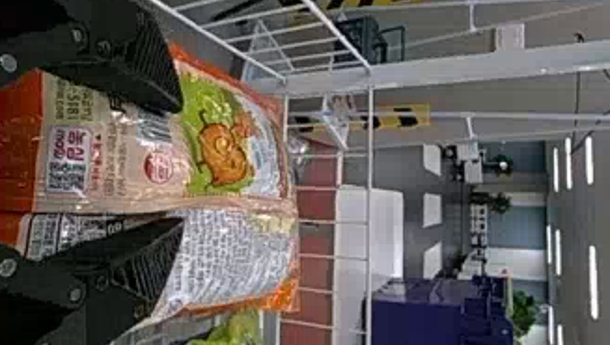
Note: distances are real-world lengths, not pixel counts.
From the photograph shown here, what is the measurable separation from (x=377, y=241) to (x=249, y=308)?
84.4 centimetres

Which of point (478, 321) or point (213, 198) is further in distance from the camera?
point (478, 321)

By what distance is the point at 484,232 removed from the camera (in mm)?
10894

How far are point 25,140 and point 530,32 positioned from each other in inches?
79.81

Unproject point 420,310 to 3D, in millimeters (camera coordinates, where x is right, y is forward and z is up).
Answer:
(257, 888, -306)

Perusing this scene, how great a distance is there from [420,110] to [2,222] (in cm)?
183.2

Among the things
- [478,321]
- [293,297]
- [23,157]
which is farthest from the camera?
[478,321]

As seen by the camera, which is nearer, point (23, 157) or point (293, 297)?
point (23, 157)

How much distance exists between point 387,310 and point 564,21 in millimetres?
1537

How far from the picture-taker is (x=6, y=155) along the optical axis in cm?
13.6

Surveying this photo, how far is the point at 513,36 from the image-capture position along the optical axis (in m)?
1.736

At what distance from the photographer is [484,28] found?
179.9 cm

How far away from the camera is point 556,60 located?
26.5cm

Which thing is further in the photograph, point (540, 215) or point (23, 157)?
point (540, 215)

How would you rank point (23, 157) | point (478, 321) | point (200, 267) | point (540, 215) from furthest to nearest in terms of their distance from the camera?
point (540, 215)
point (478, 321)
point (200, 267)
point (23, 157)

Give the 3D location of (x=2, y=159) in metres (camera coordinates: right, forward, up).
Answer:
(-0.099, 0.136, 0.004)

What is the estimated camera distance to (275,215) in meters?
0.267

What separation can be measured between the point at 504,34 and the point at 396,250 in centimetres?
117.4

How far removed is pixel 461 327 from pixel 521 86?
55.35 inches

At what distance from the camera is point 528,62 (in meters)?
0.272

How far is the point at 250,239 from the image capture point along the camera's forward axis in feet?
0.779

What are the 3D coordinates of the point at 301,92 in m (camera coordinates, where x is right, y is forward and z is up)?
(-0.003, 0.363, 0.072)

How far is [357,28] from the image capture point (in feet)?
5.738
